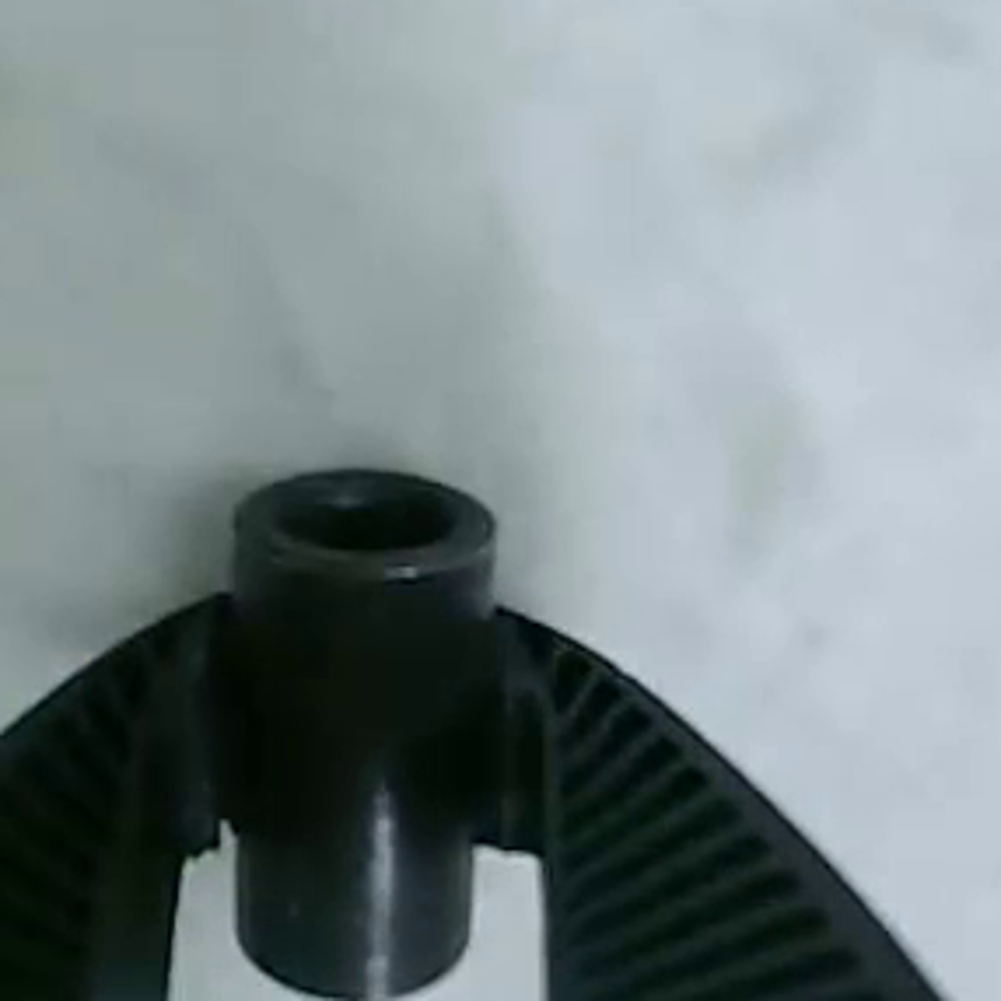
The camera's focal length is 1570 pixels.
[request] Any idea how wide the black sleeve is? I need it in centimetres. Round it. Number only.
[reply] 2
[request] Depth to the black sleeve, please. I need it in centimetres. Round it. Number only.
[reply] 12
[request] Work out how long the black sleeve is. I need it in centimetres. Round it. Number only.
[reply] 4
